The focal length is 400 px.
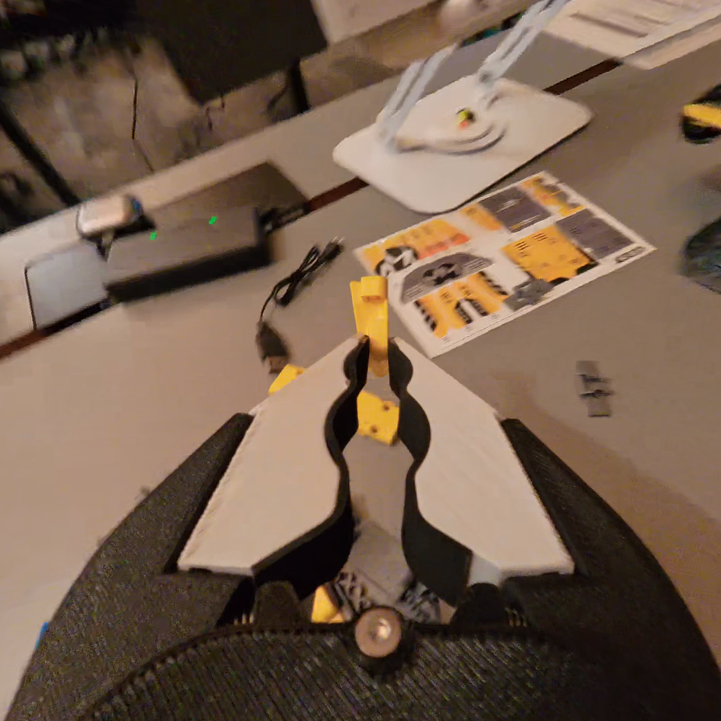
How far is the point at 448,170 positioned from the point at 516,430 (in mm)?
349

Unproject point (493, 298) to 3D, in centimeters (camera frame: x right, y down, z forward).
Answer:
(9.7, -4.4, 28.3)

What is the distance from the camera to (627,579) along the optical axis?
0.190ft

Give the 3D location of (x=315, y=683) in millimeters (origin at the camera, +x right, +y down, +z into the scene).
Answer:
(-5, 39, 46)

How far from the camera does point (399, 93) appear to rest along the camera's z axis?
0.34 metres

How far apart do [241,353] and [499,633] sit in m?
0.27

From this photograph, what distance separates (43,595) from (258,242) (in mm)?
259

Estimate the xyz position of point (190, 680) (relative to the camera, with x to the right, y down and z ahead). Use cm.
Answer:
(-2.0, 3.8, 4.7)

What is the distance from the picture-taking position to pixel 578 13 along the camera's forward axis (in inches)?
21.29

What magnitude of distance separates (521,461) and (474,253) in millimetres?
262

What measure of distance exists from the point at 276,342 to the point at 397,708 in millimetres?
250

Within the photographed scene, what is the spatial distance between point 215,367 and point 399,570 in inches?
7.25

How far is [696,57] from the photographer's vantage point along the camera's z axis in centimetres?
43.3

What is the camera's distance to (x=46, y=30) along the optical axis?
1165mm

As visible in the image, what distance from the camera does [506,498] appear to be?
7.2cm

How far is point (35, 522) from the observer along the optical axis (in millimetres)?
241

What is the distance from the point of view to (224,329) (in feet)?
1.01

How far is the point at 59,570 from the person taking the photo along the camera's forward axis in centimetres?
22.2
